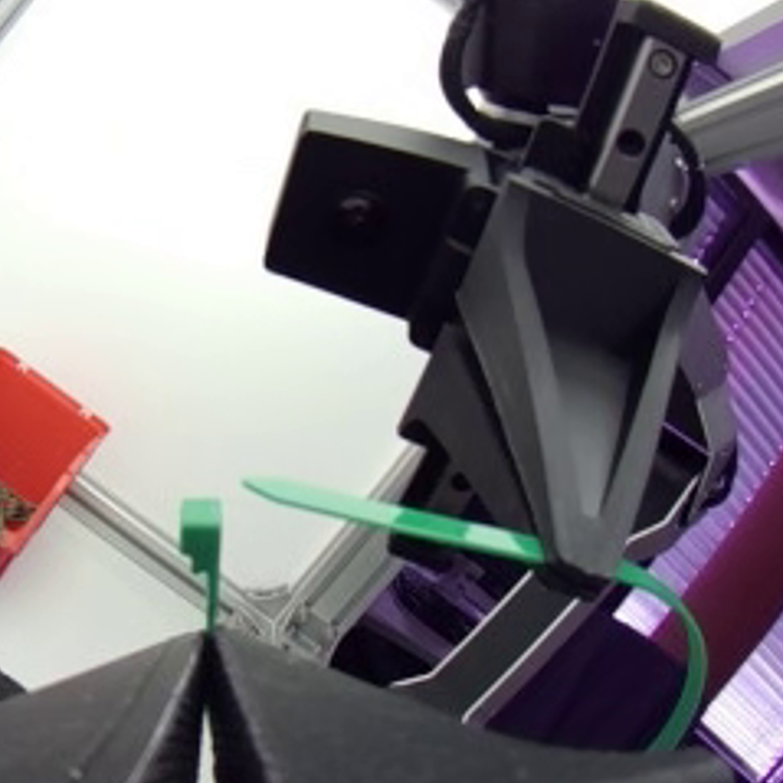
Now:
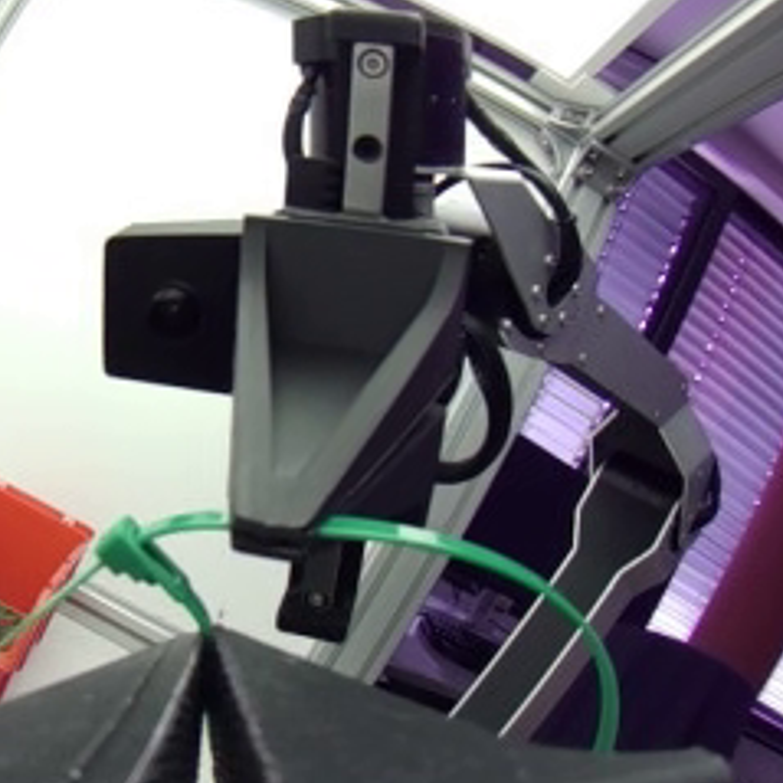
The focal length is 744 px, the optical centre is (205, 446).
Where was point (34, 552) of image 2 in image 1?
[47, 438]
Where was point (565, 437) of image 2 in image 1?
hidden
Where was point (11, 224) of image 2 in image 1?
[69, 113]
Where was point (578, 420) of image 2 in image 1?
hidden
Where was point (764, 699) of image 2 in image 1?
[707, 721]
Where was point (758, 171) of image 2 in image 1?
out of view
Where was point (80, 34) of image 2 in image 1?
out of view
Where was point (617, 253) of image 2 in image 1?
hidden
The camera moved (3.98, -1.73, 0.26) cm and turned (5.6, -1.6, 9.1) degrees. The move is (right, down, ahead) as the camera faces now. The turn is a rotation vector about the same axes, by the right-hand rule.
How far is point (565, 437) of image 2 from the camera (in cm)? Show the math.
Same point in image 1: hidden, so can't triangulate
Estimated depth ≈ 243.9 cm
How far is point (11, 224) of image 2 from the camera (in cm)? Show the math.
Same point in image 1: (69, 113)
Lens distortion: too large to triangulate
Estimated depth ≈ 82.3 cm
